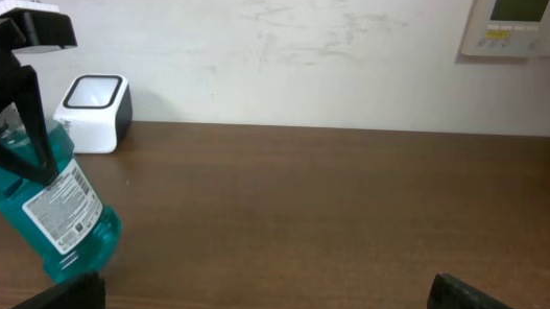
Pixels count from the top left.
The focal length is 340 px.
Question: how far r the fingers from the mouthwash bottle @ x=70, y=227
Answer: approximately 0.233 m

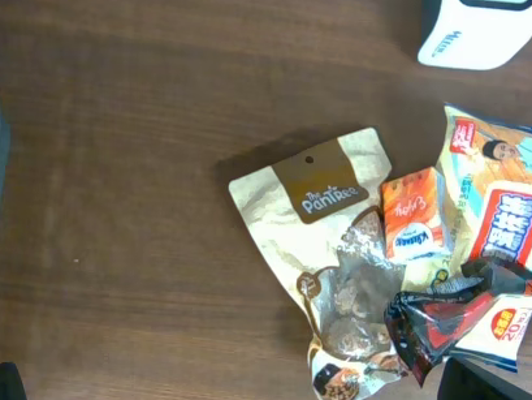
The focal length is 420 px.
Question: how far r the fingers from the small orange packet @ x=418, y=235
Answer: approximately 0.300 m

